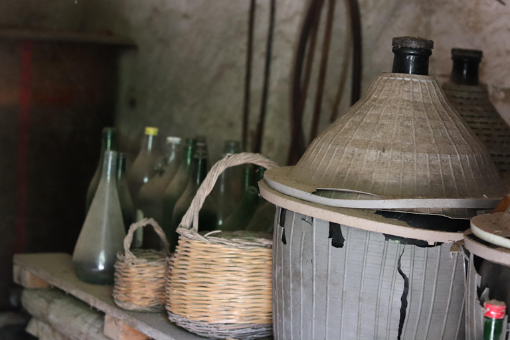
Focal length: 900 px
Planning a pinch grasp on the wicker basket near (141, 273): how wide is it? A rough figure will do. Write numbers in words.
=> Eleven centimetres
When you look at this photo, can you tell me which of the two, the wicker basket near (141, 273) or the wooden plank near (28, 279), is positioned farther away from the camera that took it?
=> The wooden plank
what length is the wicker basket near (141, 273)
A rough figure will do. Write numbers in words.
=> Twenty centimetres
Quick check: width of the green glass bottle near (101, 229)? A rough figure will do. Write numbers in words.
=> Ten centimetres
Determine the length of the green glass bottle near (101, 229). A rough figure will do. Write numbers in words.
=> Thirty-one centimetres
